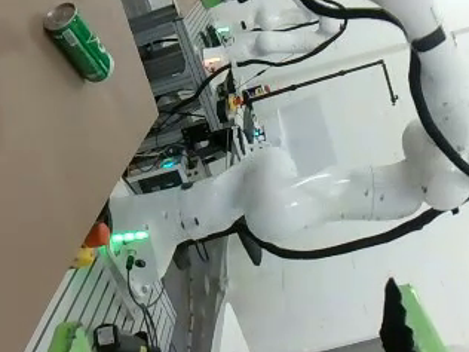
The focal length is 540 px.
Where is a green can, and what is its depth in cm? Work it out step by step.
Position in the image: (79, 43)
Opposite edges: (63, 55), (93, 33)
Apparent size = √((93 − 63)² + (55 − 33)²) = 37 px
Real size ≈ 5.4 cm
Depth = focal length × real size ÷ apparent size = 540 × 5.4 ÷ 37 = 78.8 cm
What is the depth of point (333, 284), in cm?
391.3
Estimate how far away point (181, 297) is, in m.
3.779
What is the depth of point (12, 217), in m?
0.547
